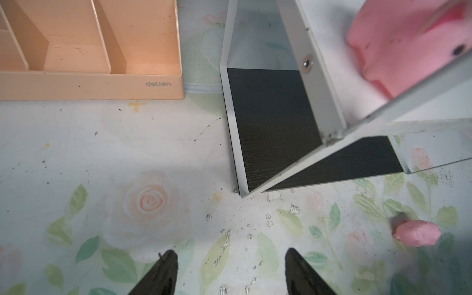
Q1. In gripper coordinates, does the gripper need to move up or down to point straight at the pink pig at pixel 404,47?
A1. up

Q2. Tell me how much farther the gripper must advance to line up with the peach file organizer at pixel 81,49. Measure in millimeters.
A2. 182 mm

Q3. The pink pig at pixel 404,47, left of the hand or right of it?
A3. right

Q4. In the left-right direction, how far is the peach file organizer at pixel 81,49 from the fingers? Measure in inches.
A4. left by 7 in

